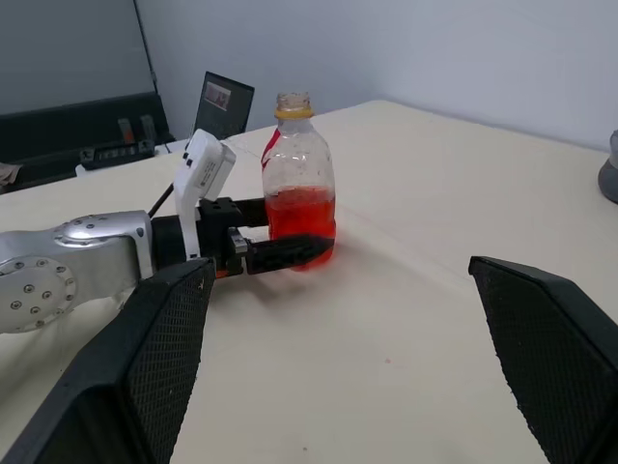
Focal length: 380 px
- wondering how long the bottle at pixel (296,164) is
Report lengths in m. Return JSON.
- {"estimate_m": 0.112}
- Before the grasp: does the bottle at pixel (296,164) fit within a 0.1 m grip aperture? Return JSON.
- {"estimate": true}
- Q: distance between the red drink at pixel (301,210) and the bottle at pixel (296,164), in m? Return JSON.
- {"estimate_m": 0.038}
